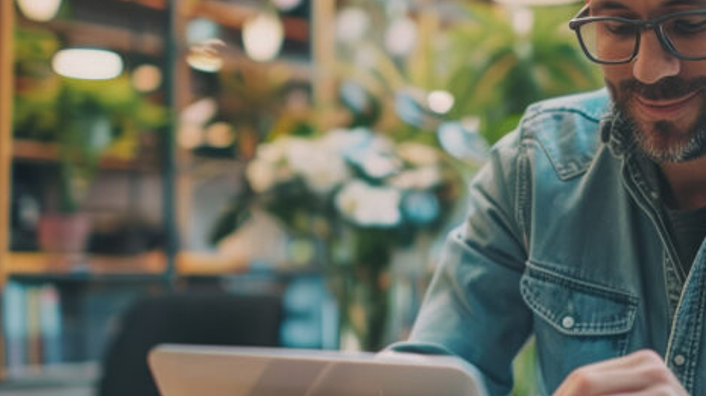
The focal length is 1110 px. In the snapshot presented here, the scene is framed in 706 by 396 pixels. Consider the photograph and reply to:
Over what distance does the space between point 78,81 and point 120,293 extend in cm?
102

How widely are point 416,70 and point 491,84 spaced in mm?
1271

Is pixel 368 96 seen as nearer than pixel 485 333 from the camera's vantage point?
No

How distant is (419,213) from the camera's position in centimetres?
333

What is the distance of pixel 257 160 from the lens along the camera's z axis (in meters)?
3.67

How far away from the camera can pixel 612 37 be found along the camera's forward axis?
4.58ft

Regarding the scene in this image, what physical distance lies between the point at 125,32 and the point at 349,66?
1196mm

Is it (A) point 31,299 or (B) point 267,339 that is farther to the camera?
(A) point 31,299

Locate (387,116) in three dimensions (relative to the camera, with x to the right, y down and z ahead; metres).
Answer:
(0.14, -0.32, 4.32)

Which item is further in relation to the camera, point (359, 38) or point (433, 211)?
point (359, 38)

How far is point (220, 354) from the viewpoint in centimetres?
94

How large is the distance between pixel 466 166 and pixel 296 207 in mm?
538

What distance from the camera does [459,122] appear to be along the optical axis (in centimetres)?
367

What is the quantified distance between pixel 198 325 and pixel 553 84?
1.53 meters

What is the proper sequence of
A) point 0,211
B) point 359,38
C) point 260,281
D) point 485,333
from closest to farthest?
point 485,333, point 0,211, point 260,281, point 359,38

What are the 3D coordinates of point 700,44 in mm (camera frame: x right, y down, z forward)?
(437, -194, 1351)

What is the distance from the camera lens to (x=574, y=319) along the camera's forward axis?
1.53 metres

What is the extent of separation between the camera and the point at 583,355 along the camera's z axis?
1521mm

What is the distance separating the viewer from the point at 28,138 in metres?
5.14

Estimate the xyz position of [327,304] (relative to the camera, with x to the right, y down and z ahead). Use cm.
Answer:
(-13, 59, 622)

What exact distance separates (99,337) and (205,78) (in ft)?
7.19

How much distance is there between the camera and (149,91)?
5844 millimetres

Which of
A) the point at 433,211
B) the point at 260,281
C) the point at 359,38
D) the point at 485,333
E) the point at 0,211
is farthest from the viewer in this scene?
the point at 359,38
